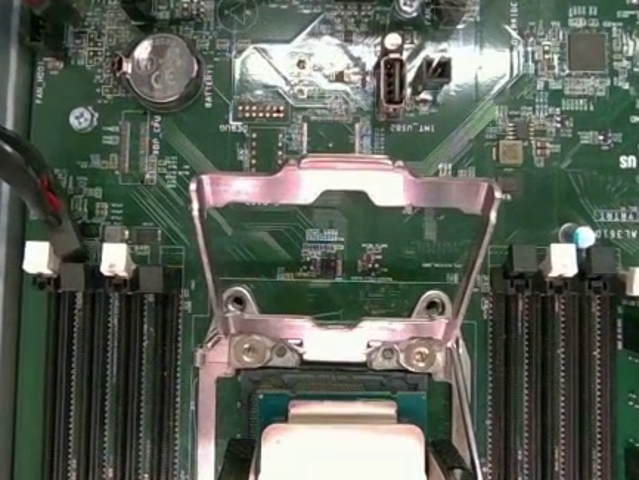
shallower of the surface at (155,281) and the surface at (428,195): the surface at (428,195)
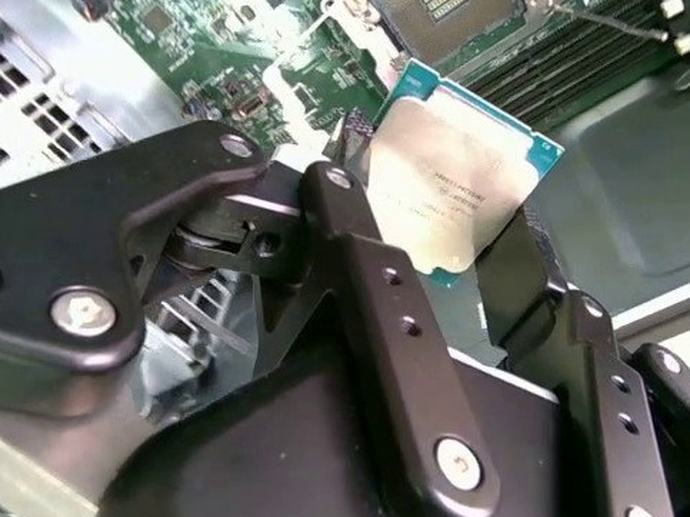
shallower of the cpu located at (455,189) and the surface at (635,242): the cpu located at (455,189)
